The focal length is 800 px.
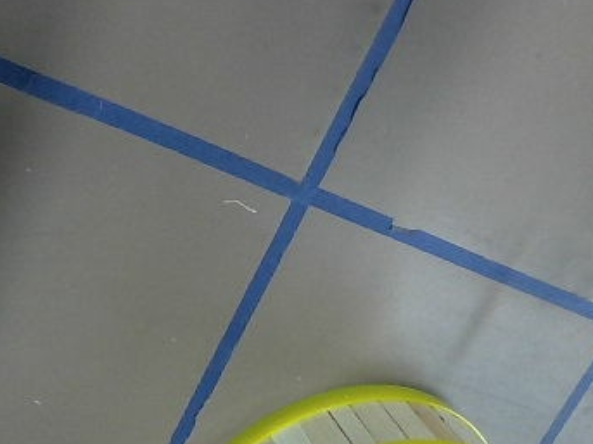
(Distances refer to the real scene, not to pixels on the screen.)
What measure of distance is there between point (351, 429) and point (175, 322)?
0.109m

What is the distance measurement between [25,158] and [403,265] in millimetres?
207

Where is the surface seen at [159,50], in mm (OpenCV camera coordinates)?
(-60, -75, 348)

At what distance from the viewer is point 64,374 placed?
38.5 centimetres

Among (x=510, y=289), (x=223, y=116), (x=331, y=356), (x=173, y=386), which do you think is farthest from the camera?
(x=510, y=289)

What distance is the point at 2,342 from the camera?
0.367 metres

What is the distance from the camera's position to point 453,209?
437 mm

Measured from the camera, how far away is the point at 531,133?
1.439 ft

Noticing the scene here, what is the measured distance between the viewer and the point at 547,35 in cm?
42.0

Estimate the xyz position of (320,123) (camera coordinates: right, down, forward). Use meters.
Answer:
(0.011, -0.047, 0.390)

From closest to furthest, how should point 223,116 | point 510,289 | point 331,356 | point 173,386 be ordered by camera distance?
point 223,116
point 173,386
point 331,356
point 510,289

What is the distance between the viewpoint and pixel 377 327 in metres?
0.447

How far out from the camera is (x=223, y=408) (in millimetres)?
427

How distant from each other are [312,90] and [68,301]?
15.3 cm

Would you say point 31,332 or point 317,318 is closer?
point 31,332

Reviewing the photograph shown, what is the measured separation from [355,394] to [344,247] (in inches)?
3.46

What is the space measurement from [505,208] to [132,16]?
0.229 meters

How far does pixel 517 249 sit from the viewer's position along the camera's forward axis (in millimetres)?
464

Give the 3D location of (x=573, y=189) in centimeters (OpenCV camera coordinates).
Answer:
(15.4, -1.8, 46.3)

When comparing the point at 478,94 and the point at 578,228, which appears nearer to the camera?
the point at 478,94

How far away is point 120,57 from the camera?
0.342 m

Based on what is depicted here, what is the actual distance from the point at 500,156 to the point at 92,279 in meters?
0.223

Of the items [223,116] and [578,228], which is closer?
[223,116]
